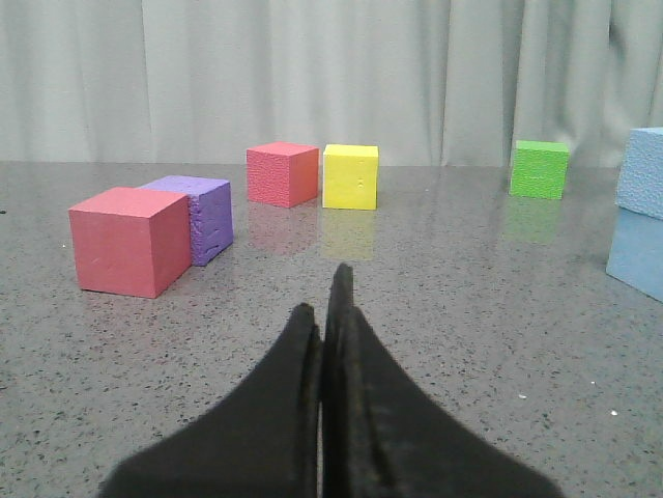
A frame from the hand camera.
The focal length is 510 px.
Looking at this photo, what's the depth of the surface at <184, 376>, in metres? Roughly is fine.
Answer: The surface at <184, 376> sits about 0.28 m away.
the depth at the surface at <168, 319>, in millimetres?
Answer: About 333 mm.
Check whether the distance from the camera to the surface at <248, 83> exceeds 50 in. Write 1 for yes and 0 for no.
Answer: 0
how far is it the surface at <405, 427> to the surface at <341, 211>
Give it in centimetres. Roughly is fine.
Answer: ~50 cm
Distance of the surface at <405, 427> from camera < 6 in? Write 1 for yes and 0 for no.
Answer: 1
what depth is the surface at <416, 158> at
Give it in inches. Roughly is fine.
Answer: 31 in from the camera.
